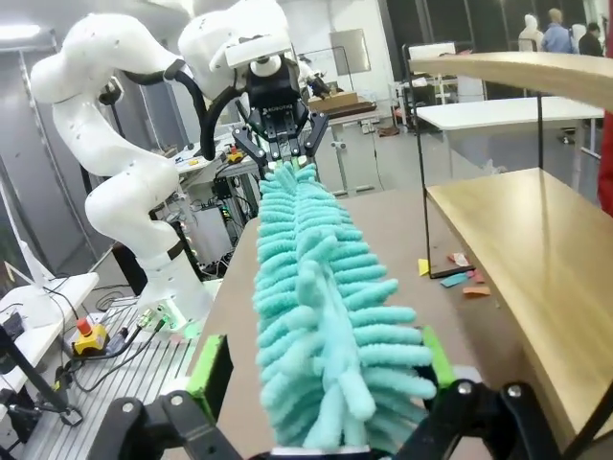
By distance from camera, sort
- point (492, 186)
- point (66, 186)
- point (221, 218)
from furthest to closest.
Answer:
point (66, 186)
point (221, 218)
point (492, 186)

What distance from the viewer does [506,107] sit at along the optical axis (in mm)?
1559

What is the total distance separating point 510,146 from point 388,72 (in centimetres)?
375.7

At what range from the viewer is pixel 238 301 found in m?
0.615

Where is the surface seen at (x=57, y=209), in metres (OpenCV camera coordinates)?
(-2.498, -0.303, 2.803)

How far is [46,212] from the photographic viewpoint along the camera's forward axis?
2.659 meters

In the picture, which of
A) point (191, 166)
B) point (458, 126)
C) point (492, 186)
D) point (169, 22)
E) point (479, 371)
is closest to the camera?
point (479, 371)

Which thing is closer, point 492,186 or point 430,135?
point 492,186

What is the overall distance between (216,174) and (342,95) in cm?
99.6

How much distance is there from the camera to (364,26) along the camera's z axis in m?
5.290

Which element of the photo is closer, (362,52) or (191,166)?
(191,166)

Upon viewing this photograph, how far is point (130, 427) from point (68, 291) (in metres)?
1.047

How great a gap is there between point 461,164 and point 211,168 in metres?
2.264

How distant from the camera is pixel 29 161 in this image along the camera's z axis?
7.948 ft

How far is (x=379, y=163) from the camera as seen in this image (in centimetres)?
383.0

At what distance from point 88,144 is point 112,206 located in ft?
0.544

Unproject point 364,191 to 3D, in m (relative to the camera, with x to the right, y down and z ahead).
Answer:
(0.533, -0.454, 3.176)

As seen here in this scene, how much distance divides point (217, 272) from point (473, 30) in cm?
612.5

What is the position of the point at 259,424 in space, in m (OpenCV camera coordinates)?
(-0.059, 0.224, 0.374)

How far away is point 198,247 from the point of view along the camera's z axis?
2482 mm

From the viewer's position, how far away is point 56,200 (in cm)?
278.8

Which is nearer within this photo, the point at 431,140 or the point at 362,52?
the point at 431,140

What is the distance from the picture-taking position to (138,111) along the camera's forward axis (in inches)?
170.54
